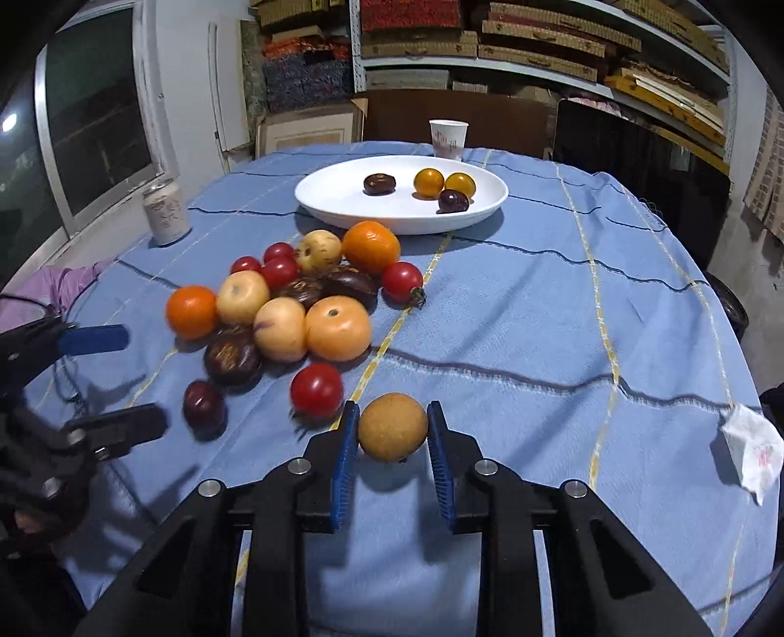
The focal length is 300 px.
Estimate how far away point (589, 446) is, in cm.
13.4
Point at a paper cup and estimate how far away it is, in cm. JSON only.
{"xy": [447, 134], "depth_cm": 45.3}
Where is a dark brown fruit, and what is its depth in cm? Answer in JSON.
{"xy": [377, 184], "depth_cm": 35.0}
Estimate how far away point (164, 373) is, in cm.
18.2
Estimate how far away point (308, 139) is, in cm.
124.9
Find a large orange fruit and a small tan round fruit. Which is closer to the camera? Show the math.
Large orange fruit: pixel (371, 246), depth ≈ 22.0 cm
Small tan round fruit: pixel (393, 425), depth ≈ 10.7 cm
Depths: 10.7 < 22.0
Closer: small tan round fruit
